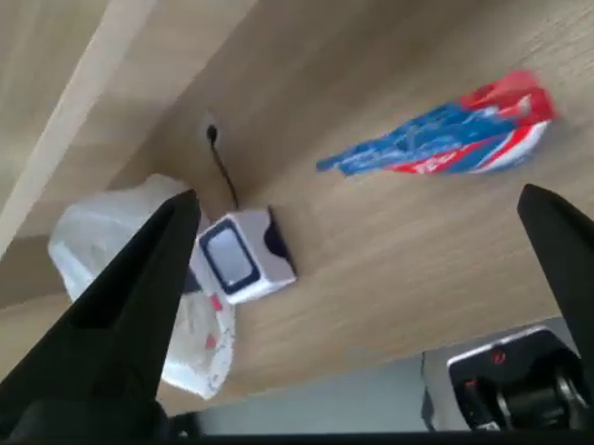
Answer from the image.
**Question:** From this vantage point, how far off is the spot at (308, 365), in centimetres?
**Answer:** 55.1 cm.

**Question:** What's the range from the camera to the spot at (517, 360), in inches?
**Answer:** 34.2 in.

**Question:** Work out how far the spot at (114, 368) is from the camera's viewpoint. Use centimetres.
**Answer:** 7.6 cm.

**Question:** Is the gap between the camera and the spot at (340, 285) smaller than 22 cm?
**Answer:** Nope.

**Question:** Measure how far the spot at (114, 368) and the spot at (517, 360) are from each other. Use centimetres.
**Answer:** 99.1 cm.

